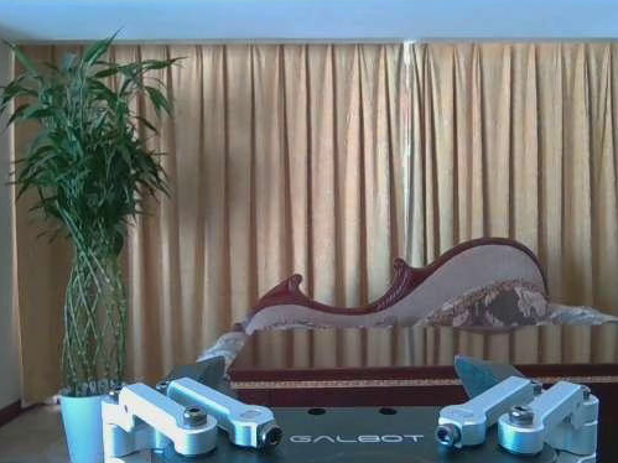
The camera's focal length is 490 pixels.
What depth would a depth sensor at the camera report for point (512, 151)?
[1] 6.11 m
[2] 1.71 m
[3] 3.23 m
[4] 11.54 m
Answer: 3
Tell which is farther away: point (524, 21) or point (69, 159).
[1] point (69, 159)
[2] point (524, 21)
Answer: 2
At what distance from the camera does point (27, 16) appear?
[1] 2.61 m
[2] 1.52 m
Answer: 1
